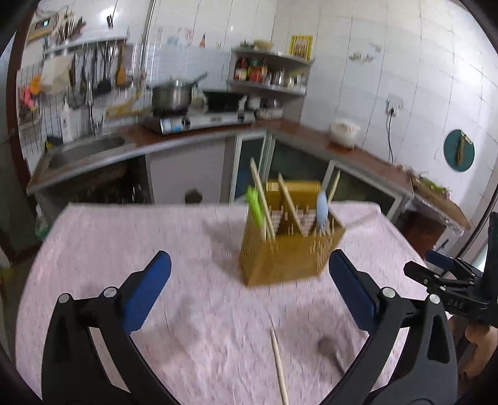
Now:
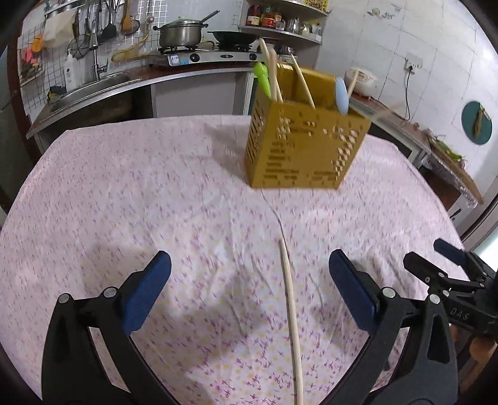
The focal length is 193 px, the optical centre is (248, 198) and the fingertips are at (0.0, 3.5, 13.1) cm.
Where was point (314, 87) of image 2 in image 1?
[297, 200]
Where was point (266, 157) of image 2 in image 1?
[259, 270]
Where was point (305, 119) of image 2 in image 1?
[290, 245]
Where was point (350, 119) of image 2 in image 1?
[329, 234]
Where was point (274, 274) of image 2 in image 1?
[267, 353]
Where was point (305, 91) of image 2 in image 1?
[291, 210]
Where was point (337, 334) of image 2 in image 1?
[315, 387]
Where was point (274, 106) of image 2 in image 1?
[263, 244]
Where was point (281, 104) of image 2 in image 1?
[270, 243]
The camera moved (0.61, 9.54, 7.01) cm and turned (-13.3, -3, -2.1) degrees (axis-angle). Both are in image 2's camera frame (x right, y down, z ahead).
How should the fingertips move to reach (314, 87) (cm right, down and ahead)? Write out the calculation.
Match in image 1: (297, 200)
Lens distortion: too large to triangulate
Estimated depth: about 23.8 cm
Right of the camera: about 9.7 cm
Down from the camera: about -16.5 cm
From the fingertips = (right, down, depth) - fingertips = (9.7, -16.5, 23.8) - (0.0, 3.5, 13.1) = (9.7, -20.0, 10.7) cm
Between the fingers? no
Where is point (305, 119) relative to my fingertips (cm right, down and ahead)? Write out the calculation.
Match in image 1: (290, 245)
Lens distortion: too large to triangulate
Estimated depth: about 19.9 cm
Right of the camera: about 6.5 cm
Down from the camera: about -9.0 cm
From the fingertips = (right, down, depth) - fingertips = (6.5, -9.0, 19.9) - (0.0, 3.5, 13.1) = (6.5, -12.5, 6.8) cm
Between the fingers? no
